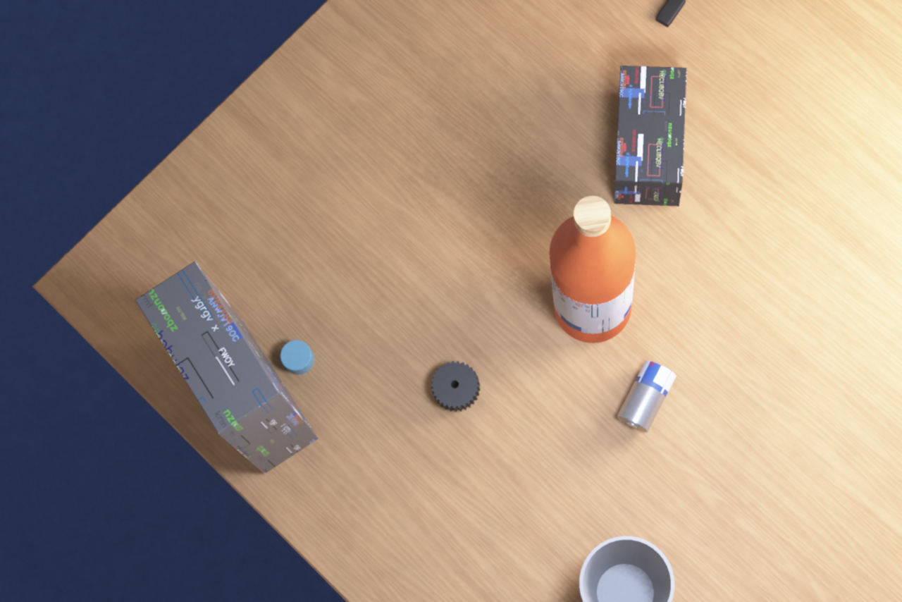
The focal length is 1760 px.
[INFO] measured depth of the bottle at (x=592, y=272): 151 centimetres.
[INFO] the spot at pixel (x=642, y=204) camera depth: 175 centimetres.
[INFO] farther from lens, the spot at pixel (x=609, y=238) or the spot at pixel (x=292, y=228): The spot at pixel (x=292, y=228).
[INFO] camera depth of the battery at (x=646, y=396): 167 centimetres.
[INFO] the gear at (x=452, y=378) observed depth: 170 centimetres.
